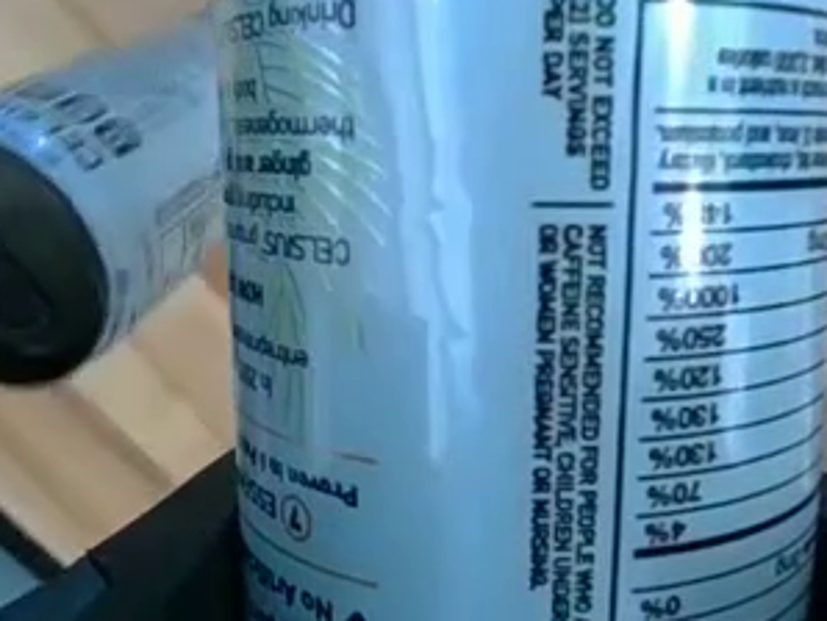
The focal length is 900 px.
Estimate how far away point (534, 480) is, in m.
0.066
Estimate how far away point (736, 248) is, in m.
0.067
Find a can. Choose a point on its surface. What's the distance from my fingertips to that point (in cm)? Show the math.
Where the fingertips would meet: at (531, 478), depth ≈ 10.9 cm
Can: at (34, 203), depth ≈ 16.6 cm
Forward = object depth - fingertip depth = 16.6 - 10.9 = 5.7 cm
Right of the fingertips ≈ -8.6 cm
Down from the fingertips ≈ -4.1 cm
Total distance = √(forward² + right² + down²) = √(5.7² + (-8.6)² + (-4.1)²) = 11.1 cm
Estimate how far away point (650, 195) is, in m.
0.064
